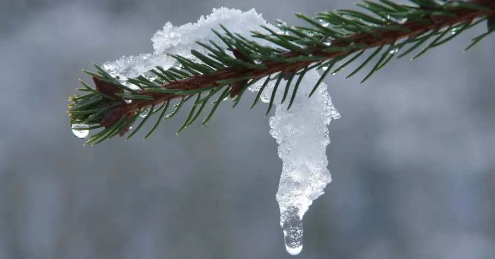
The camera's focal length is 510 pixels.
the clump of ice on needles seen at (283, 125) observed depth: 6.0 inches
